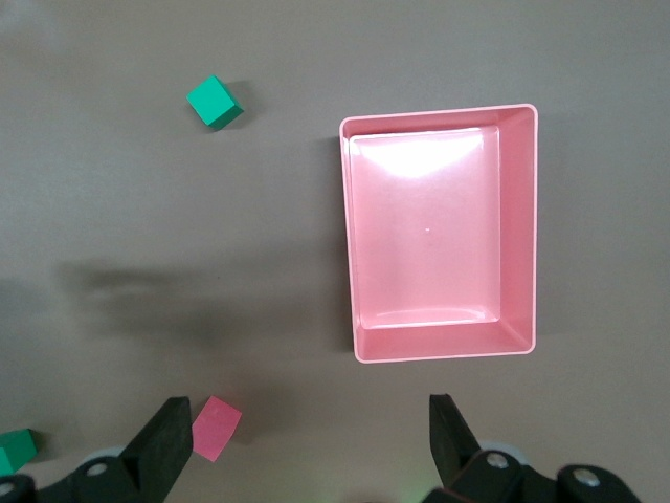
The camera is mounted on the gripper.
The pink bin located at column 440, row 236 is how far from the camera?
roughly 61.1 centimeters
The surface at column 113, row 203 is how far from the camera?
roughly 62.1 centimeters
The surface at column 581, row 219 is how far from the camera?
roughly 59.9 centimeters
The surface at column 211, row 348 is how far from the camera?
roughly 65.8 centimeters
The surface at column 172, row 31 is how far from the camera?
roughly 57.3 centimeters
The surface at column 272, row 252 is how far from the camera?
roughly 62.6 centimeters
